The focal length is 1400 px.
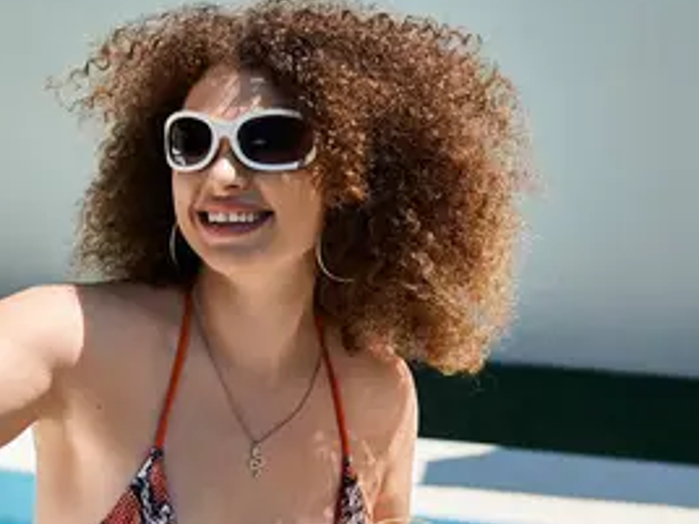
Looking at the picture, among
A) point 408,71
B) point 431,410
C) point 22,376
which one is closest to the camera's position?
point 22,376

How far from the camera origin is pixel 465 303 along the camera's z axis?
218 cm

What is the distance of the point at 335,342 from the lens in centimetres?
208

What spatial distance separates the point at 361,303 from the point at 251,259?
324mm

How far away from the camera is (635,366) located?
6803mm

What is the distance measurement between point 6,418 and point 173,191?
0.51 meters

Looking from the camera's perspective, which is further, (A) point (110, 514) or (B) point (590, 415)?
(B) point (590, 415)

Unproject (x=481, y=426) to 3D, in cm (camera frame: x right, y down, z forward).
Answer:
(52, 66, 569)

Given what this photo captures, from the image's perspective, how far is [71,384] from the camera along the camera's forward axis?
175cm

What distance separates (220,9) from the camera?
2.08 meters

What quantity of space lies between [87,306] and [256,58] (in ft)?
1.38

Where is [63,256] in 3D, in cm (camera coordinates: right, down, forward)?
(-149, -3, 722)

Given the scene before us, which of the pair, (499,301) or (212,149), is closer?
(212,149)

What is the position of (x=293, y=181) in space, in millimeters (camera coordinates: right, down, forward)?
(-75, -107, 1860)

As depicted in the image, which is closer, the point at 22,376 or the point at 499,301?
the point at 22,376

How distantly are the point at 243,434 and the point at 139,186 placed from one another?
0.44 metres

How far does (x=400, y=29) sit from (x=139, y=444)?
28.8 inches

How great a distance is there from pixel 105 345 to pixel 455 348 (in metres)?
0.60

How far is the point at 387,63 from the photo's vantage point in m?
2.02

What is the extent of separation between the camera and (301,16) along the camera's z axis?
6.50 ft

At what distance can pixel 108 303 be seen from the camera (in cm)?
185

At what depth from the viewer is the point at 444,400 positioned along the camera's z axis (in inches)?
237

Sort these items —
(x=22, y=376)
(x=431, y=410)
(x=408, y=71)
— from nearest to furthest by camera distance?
(x=22, y=376)
(x=408, y=71)
(x=431, y=410)
